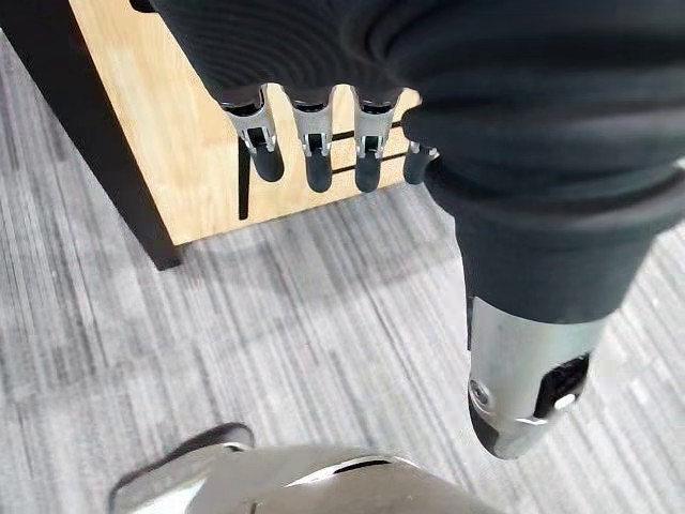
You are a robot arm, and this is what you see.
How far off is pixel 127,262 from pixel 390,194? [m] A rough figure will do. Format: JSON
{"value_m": 0.60}
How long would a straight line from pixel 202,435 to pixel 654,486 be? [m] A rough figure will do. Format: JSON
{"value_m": 1.04}
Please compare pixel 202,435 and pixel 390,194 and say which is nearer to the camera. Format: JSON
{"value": "pixel 202,435"}
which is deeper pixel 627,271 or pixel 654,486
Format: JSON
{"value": "pixel 654,486"}
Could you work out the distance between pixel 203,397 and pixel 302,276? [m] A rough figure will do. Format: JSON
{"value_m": 0.29}
